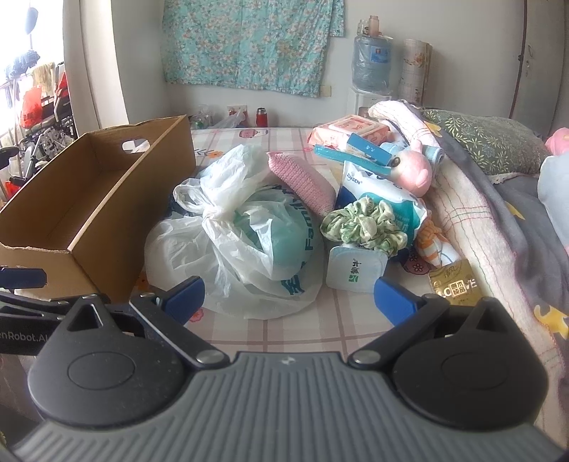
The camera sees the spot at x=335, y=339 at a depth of 27 centimetres.
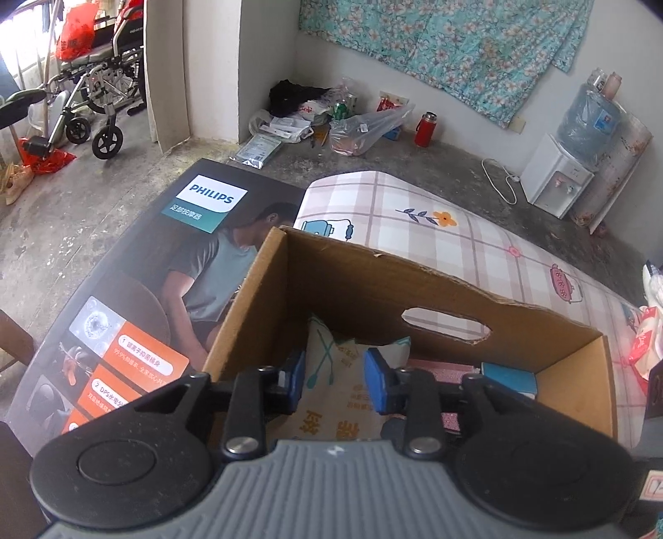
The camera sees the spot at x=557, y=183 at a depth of 125 centimetres.
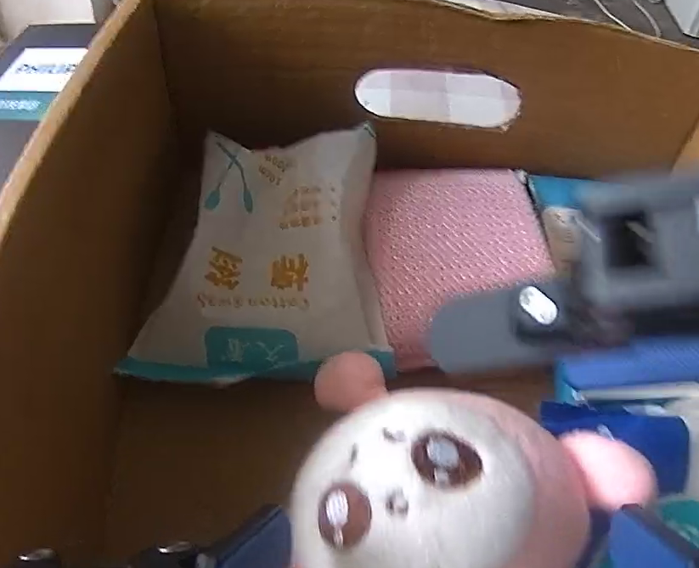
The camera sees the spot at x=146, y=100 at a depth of 27 centimetres.
